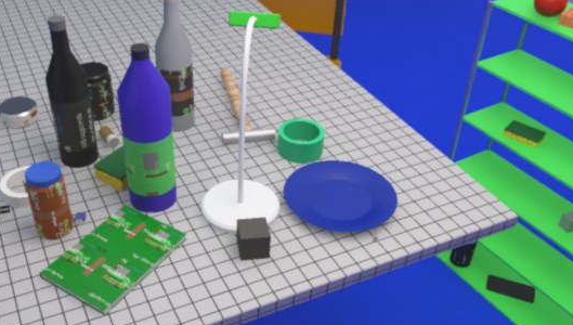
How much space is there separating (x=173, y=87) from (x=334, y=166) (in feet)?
1.20

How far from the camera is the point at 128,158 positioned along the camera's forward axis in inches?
43.33

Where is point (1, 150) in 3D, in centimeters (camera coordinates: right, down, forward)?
(-59.1, -2.6, 128.9)

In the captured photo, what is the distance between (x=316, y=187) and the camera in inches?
48.76

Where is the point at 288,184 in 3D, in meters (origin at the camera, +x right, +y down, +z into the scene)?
(0.004, 0.042, 1.223)

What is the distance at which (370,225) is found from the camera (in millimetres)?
1141

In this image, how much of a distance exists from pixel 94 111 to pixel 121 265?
46.8 cm

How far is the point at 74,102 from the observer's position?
3.838 feet

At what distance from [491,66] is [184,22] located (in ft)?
2.85

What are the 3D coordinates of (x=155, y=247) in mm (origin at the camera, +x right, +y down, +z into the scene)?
(-222, 144, 1068)

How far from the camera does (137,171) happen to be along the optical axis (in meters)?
1.10

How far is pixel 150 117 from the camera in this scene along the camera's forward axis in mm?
1039

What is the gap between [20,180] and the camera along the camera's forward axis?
120.8cm

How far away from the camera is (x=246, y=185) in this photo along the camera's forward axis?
3.967ft

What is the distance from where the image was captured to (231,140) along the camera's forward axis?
52.48 inches

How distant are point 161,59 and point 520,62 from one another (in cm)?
107.1
